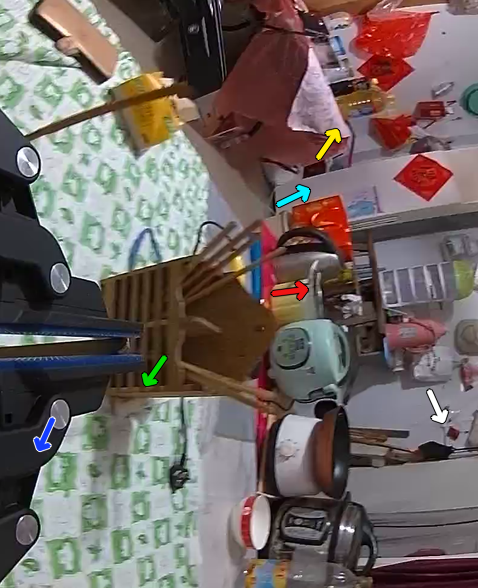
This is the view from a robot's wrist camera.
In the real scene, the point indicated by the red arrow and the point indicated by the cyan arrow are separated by 1.91 m, point to point.
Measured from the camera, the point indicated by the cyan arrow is 2.81 m away.
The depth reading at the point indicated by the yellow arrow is 1.87 m.
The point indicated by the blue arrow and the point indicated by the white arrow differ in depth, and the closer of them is the point indicated by the blue arrow.
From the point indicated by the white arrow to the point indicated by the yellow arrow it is 1.88 m.
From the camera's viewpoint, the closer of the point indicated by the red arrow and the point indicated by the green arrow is the point indicated by the green arrow.
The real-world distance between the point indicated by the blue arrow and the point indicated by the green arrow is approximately 0.32 m.
